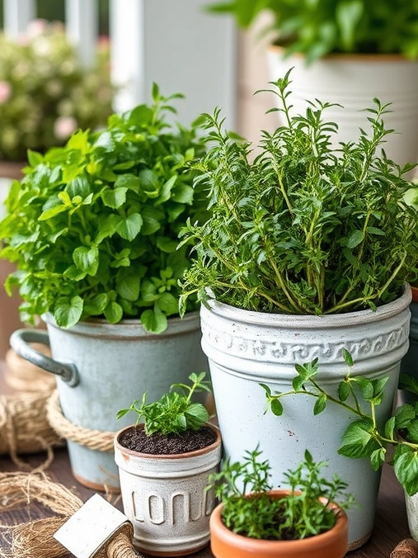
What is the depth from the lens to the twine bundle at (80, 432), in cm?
117.3
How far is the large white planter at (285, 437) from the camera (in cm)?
97.2
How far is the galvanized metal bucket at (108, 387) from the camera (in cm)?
116.3
